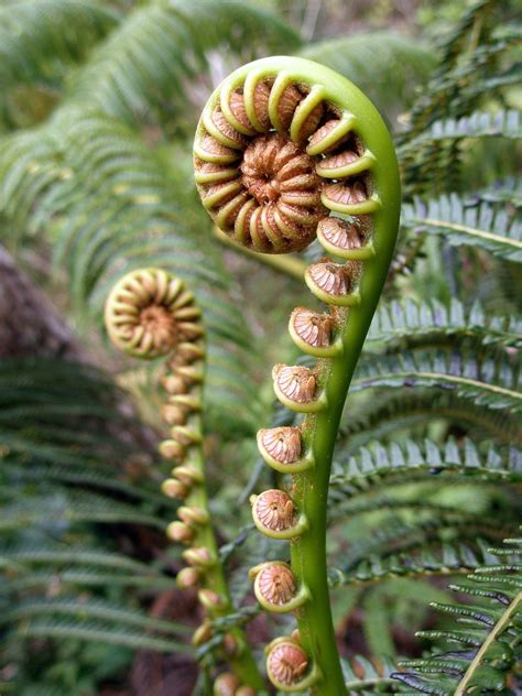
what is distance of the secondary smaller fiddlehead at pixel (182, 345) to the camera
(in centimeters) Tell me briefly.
Roughly 50.1 cm from the viewpoint.
